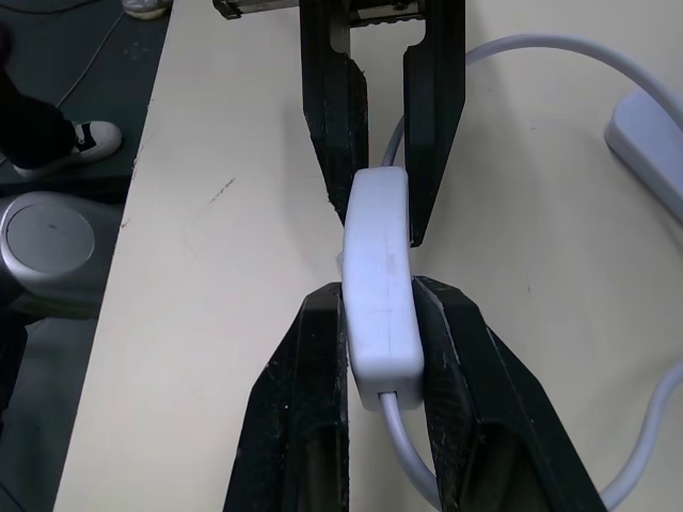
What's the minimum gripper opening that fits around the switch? 13mm
